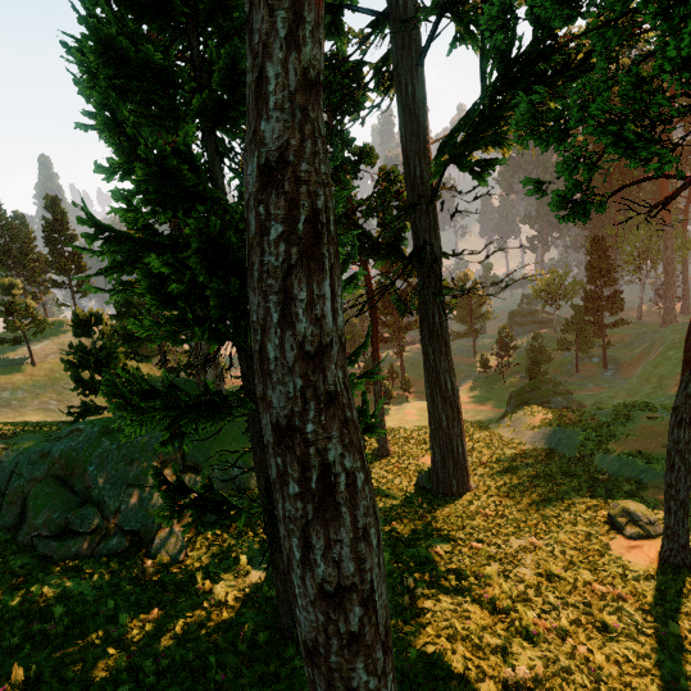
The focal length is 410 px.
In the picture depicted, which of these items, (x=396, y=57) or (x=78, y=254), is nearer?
(x=396, y=57)

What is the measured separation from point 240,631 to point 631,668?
8.19 m

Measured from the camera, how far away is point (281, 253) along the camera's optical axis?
3.25 meters

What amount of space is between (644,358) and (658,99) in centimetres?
4898

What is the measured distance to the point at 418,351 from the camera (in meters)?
72.7

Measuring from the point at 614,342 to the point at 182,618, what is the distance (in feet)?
208

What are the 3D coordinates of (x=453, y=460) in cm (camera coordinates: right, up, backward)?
(538, -578, -2062)

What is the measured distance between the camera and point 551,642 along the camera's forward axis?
872cm

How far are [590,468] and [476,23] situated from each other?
68.0 ft

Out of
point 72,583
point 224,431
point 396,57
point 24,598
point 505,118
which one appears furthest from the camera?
point 224,431

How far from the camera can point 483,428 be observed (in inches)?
1333

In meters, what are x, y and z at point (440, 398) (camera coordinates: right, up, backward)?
(4.66, -2.59, -20.25)

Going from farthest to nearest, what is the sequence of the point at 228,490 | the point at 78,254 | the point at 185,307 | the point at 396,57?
the point at 78,254, the point at 228,490, the point at 396,57, the point at 185,307

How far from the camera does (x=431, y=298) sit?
64.4ft

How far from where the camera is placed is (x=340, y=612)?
141 inches

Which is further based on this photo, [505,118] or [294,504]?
[505,118]

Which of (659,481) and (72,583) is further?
(659,481)

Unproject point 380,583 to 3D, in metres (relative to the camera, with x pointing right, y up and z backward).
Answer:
(0.32, -2.22, -3.82)

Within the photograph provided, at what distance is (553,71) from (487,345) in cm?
6117

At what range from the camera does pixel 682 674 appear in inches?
320

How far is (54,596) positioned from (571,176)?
16.5 meters

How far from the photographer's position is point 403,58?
57.9 feet

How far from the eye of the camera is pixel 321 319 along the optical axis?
11.1 ft
